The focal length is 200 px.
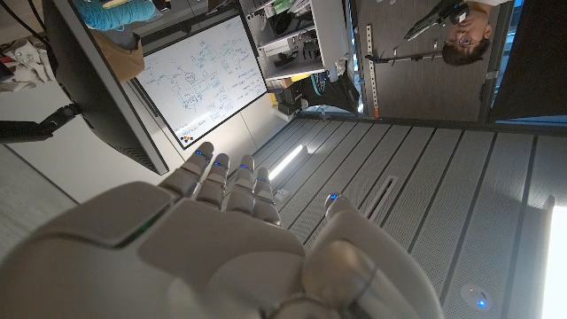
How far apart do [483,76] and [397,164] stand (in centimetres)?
77.6

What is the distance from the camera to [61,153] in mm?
1516

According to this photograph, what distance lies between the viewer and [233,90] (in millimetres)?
2058

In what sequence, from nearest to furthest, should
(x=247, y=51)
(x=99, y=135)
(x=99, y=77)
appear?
1. (x=99, y=77)
2. (x=99, y=135)
3. (x=247, y=51)

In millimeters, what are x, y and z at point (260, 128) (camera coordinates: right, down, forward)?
(-262, -439, 2621)

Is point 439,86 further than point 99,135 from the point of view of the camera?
Yes

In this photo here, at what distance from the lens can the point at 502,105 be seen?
142.5 cm

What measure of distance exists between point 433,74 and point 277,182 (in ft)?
5.172

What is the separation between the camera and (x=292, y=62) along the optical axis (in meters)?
2.170

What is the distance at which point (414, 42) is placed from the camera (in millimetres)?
1542

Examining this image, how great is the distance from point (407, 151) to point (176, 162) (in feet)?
7.274

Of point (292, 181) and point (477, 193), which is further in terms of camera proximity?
point (292, 181)

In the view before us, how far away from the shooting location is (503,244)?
1043 millimetres

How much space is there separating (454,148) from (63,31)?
7.032ft

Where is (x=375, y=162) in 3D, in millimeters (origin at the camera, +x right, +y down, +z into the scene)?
(849, -15, 1742)

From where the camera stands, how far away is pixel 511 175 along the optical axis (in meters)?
1.263

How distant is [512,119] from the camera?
143.3 cm
